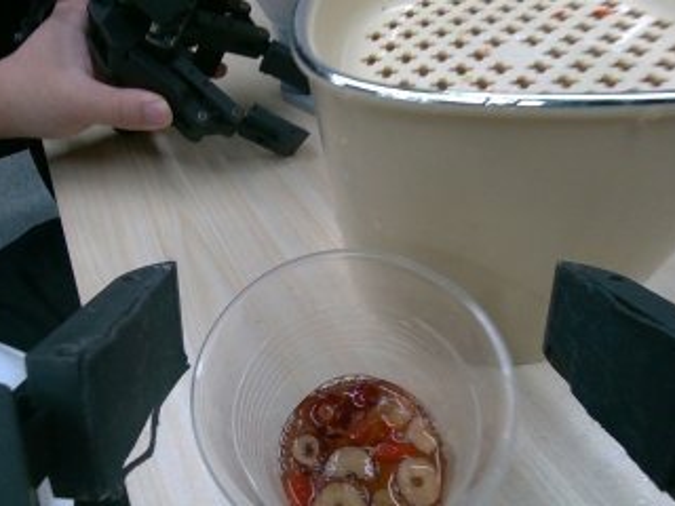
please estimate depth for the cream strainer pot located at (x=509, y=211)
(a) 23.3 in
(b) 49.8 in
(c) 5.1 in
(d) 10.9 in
c
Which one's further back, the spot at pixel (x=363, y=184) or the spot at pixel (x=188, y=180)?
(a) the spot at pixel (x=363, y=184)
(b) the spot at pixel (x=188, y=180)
b
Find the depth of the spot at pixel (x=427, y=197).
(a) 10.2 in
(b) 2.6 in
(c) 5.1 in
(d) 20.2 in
c
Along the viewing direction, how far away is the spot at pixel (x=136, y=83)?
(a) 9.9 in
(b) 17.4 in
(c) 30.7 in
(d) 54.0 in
a
